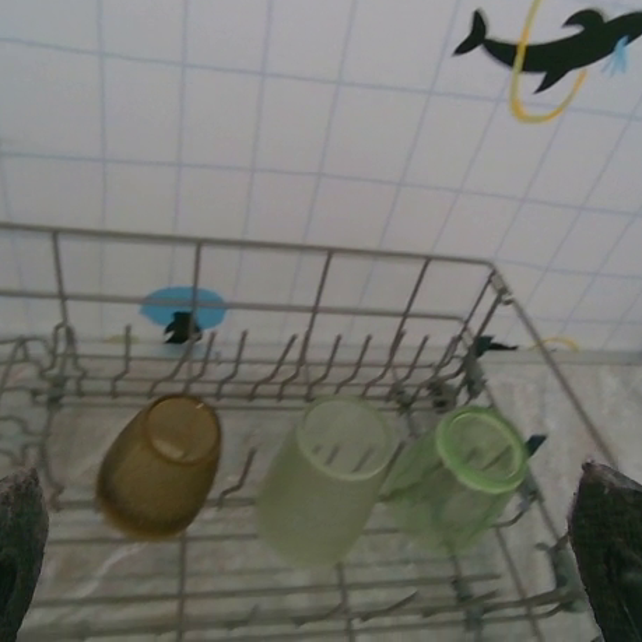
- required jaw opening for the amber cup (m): 0.063
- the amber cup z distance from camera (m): 0.307
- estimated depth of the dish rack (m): 0.491
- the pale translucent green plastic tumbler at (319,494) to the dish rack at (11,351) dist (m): 0.330
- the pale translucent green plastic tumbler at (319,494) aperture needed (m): 0.065
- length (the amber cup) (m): 0.093
